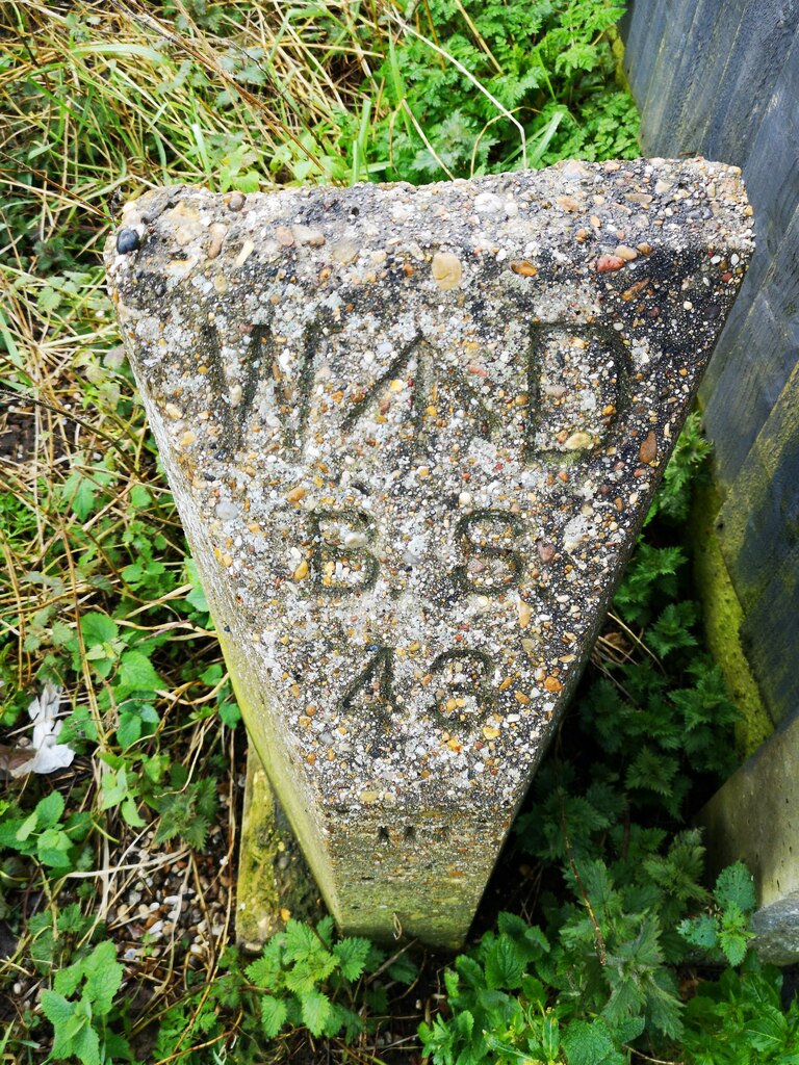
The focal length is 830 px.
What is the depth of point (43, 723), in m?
0.64
